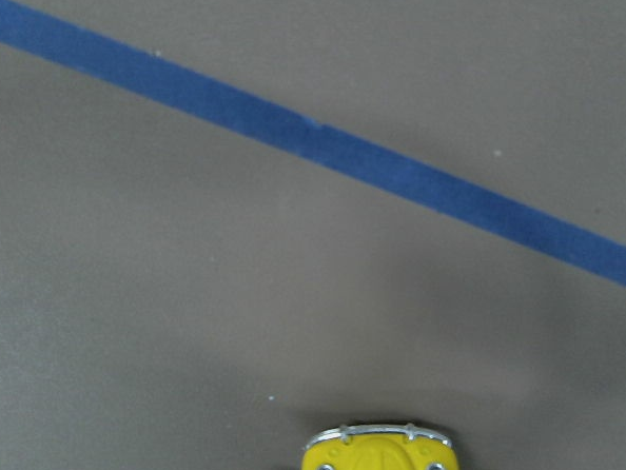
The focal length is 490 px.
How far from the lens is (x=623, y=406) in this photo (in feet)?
0.48

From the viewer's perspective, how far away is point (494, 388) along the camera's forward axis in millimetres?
146

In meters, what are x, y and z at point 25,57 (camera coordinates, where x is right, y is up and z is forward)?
(-0.068, 0.042, 0.117)

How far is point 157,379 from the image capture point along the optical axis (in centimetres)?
15.2

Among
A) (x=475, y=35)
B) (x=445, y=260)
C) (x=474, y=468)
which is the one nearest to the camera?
(x=475, y=35)

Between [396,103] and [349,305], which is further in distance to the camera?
[349,305]

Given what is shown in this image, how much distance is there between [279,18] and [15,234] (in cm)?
9.2

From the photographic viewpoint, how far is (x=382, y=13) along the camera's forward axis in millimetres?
109

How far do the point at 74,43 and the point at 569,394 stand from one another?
0.541 ft

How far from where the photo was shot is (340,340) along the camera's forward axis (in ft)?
0.47

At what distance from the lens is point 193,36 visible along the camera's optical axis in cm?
11.4

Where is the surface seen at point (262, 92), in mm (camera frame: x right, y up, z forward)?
(-12, 34, 117)

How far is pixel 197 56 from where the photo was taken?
4.53 inches

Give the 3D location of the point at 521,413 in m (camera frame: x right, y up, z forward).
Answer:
(0.064, -0.055, 0.149)

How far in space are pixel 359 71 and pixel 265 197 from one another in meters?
0.04

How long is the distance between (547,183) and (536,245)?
17 mm

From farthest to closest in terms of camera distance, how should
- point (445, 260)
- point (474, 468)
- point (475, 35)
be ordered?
1. point (474, 468)
2. point (445, 260)
3. point (475, 35)

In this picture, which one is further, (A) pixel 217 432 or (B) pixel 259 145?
(A) pixel 217 432

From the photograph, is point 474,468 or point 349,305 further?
point 474,468

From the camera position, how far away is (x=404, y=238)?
0.423 ft

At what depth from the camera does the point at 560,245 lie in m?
0.13

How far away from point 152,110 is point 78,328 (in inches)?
2.78

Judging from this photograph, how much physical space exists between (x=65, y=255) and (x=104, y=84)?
4.9 cm
